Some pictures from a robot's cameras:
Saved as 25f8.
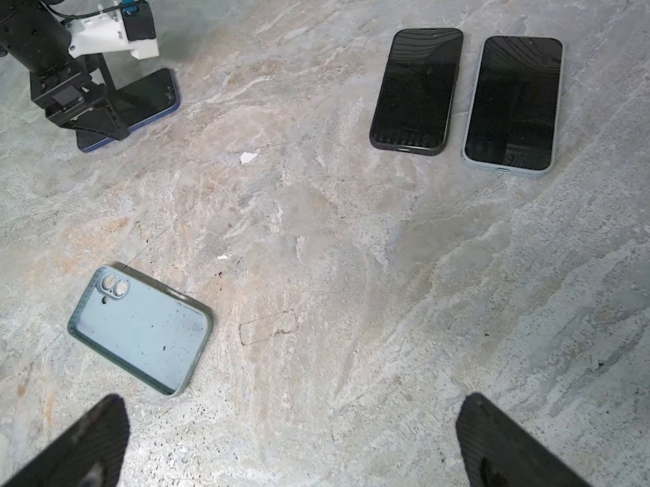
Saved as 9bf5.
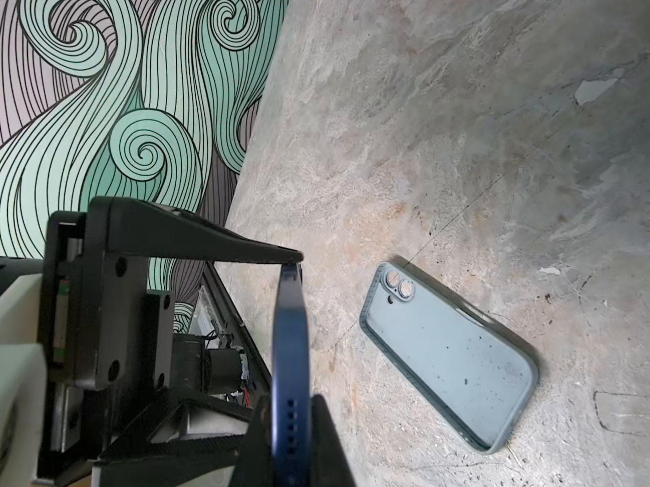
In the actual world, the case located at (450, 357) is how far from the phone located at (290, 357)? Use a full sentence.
The distance from the case located at (450, 357) to the phone located at (290, 357) is 0.248 m.
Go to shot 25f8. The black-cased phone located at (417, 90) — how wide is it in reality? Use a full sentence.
Width-wise, the black-cased phone located at (417, 90) comes in at 0.073 m.
